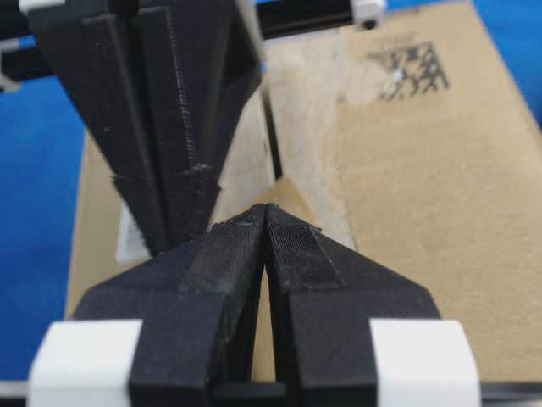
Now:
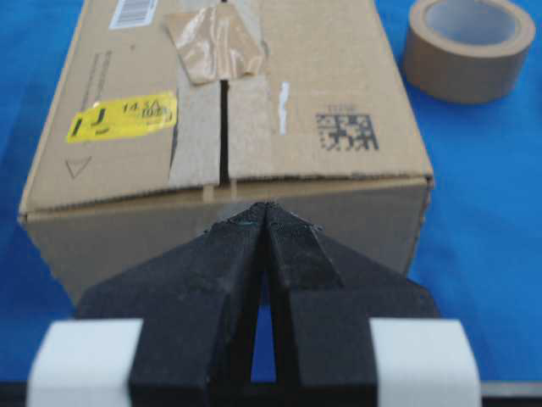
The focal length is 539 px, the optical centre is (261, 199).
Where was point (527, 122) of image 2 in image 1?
out of view
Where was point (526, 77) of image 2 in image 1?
out of view
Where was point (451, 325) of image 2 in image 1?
on the gripper
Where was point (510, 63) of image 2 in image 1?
out of view
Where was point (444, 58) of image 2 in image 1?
out of view
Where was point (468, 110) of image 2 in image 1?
out of view
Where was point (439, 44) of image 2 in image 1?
out of view
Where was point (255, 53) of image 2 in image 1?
hidden
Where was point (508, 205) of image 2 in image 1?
out of view
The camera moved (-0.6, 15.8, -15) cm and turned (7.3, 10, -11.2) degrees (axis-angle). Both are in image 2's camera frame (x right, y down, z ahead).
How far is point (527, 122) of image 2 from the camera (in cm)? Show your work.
In image 1: out of view, so can't triangulate
Estimated depth ≈ 42.4 cm
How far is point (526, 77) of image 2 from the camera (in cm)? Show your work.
In image 1: out of view, so can't triangulate
Estimated depth ≈ 46.2 cm
